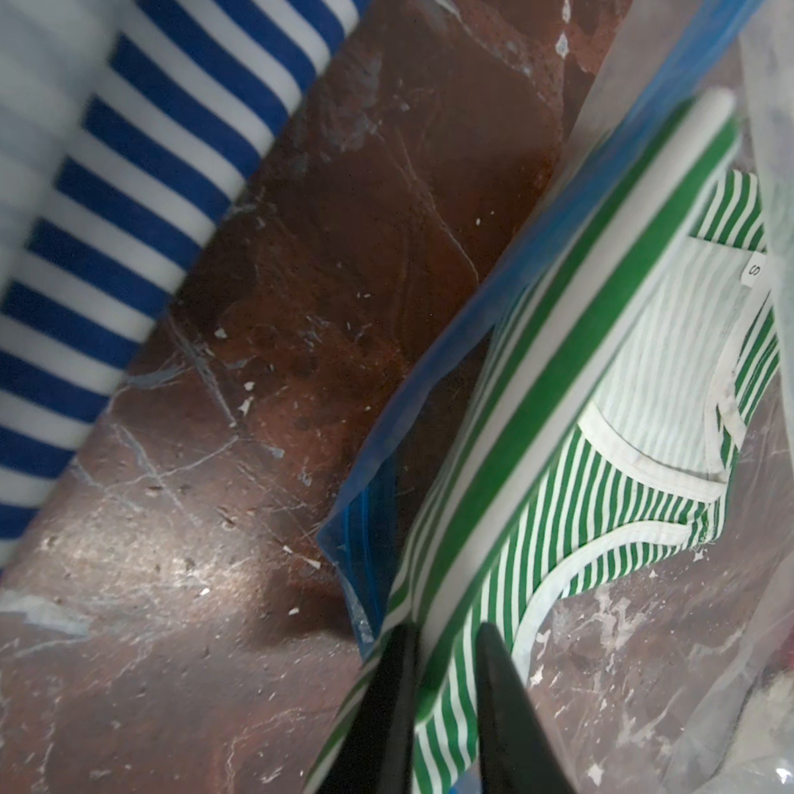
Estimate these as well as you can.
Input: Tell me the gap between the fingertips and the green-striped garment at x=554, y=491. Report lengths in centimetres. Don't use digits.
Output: Ten centimetres
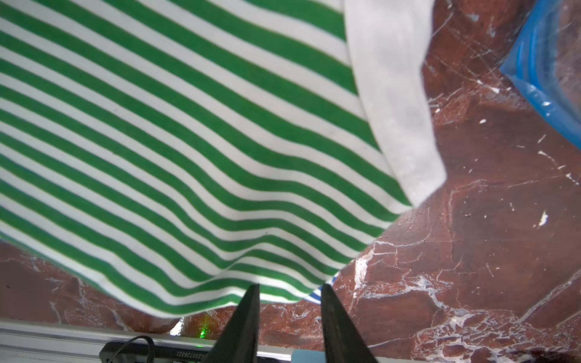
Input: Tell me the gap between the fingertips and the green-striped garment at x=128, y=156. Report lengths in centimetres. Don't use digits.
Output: Nine centimetres
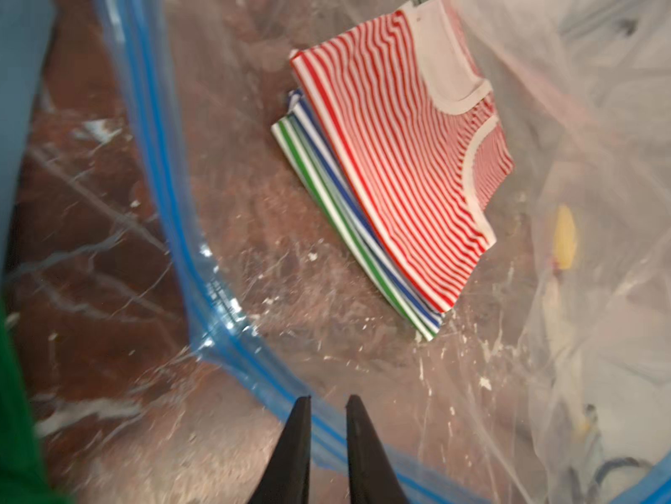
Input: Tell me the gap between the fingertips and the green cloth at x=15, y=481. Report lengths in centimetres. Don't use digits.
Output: Eleven centimetres
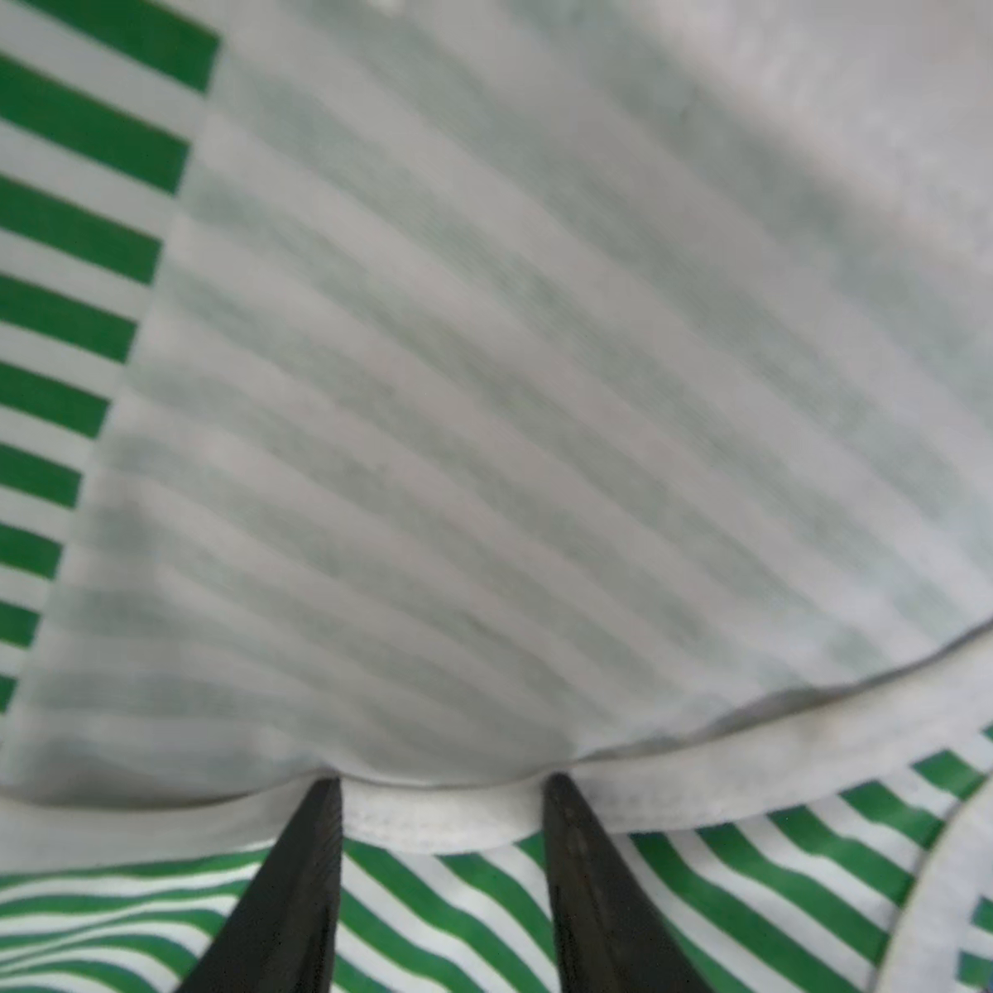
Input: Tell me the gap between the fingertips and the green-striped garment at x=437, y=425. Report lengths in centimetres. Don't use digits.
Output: Six centimetres
